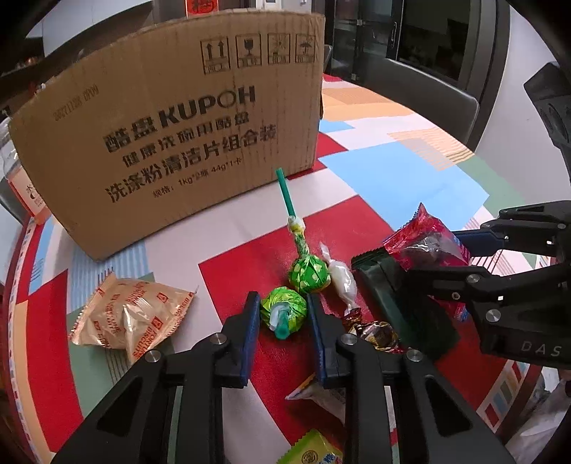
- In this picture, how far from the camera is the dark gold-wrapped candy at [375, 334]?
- 106 mm
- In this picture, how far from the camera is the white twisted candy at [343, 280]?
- 124 mm
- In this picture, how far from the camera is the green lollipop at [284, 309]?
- 106 mm
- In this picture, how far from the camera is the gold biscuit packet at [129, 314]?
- 89 mm
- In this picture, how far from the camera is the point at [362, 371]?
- 60 mm
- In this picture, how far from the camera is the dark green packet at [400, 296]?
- 124 mm
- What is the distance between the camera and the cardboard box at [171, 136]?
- 115 mm
